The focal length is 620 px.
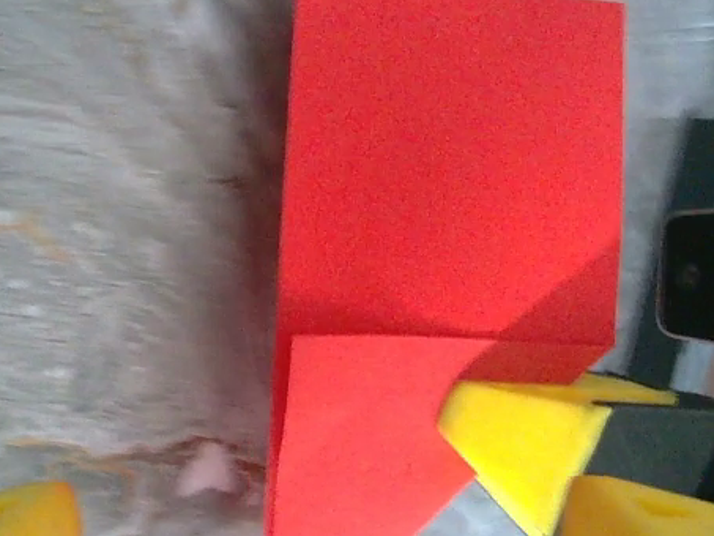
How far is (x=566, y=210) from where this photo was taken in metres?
0.179

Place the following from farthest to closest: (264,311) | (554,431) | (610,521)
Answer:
(264,311) → (554,431) → (610,521)

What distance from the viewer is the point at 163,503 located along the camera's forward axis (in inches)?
7.11

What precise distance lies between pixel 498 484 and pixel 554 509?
14 millimetres

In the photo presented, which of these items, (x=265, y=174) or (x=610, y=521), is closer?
(x=610, y=521)

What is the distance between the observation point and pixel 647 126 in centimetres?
49.4

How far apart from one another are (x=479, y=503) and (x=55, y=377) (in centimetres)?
29.2

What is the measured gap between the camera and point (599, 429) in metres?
0.153

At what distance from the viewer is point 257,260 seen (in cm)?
19.5

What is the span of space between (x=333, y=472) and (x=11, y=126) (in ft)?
0.373

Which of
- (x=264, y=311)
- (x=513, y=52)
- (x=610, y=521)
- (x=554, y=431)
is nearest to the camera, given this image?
(x=610, y=521)

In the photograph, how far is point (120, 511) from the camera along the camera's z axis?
0.169 m

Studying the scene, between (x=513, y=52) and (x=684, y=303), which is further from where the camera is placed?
(x=684, y=303)

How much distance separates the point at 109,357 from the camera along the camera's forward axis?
15.8cm

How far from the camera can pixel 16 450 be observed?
0.142 meters

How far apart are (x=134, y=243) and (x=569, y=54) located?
5.18 inches

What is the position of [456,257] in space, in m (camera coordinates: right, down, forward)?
(0.027, -0.003, 0.170)

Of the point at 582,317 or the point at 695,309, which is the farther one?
the point at 695,309

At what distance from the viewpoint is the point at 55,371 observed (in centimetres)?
14.6

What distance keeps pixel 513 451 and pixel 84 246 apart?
0.118 meters

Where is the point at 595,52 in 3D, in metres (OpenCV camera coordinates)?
(0.068, -0.061, 0.183)

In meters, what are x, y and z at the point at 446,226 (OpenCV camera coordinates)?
(0.024, -0.011, 0.170)

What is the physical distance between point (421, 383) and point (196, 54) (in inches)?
4.21
